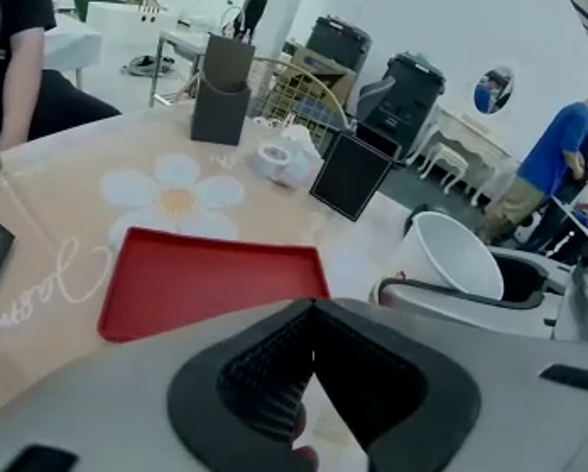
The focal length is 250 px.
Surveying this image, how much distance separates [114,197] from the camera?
0.250m

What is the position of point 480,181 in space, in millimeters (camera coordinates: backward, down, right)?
(-2544, -551, 2218)

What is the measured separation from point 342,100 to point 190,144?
2039mm

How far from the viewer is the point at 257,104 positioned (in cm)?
237.0

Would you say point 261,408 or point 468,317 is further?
point 468,317

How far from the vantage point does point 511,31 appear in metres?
1.622

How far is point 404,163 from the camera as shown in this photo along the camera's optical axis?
244.5 cm

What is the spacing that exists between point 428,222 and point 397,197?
205.9 cm

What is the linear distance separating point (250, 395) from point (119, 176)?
0.974 feet

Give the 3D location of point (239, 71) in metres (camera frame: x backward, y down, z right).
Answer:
(-0.352, -0.261, -0.094)

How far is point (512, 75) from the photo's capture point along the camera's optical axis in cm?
188.8

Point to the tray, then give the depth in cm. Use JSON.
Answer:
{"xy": [212, 288], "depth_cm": 22.8}

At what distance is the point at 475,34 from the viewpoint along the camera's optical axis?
1.793 meters

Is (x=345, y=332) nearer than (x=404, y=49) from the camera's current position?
Yes

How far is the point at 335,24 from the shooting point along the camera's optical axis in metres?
1.784

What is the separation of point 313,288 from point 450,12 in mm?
3238

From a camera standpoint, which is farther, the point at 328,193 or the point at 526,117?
the point at 526,117

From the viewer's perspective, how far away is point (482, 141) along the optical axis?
88.98 inches
